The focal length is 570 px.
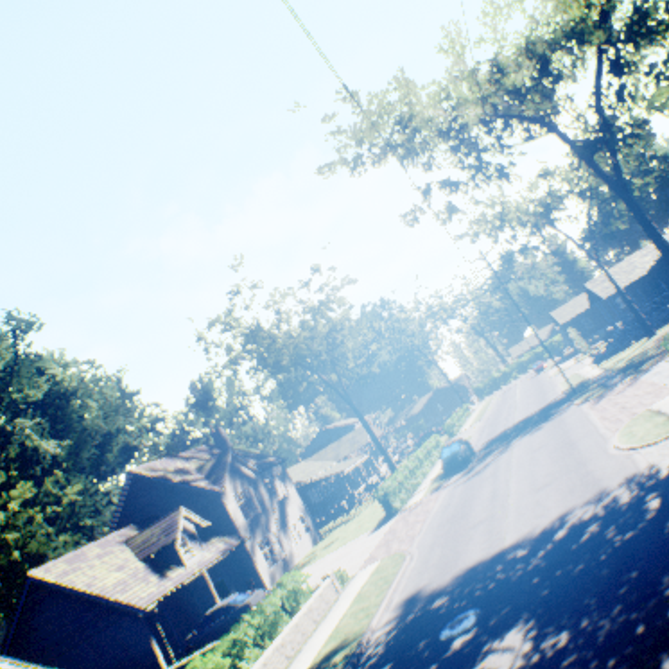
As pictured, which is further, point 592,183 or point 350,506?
point 350,506

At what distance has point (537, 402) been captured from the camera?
160ft

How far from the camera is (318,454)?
75576 millimetres

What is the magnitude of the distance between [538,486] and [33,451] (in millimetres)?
58959

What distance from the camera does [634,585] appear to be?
10.4 meters

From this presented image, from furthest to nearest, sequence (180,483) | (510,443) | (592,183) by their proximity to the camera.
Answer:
(592,183) → (180,483) → (510,443)

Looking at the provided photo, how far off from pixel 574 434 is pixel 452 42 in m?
17.9

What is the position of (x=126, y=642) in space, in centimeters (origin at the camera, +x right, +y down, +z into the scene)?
(-986, 1468, 2957)

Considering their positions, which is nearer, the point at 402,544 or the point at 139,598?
the point at 402,544

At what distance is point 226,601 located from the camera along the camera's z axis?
3007 cm

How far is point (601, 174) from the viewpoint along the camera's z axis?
20.3 metres

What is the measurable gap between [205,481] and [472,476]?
720 inches

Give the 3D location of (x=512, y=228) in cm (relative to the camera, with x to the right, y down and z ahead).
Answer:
(1585, -948, 4930)

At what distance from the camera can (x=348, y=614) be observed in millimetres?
20189

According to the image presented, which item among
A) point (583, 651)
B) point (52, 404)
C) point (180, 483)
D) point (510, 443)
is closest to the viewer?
point (583, 651)

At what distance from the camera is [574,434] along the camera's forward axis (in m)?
26.2

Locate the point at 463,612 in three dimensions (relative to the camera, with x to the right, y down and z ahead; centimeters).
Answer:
(319, 667, 1432)

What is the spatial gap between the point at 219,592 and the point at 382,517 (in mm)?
10827

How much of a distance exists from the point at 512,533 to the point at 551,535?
245 centimetres

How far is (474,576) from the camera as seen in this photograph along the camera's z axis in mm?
16310

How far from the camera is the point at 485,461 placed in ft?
114

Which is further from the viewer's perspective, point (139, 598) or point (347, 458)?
point (347, 458)

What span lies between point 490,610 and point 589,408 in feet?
66.4
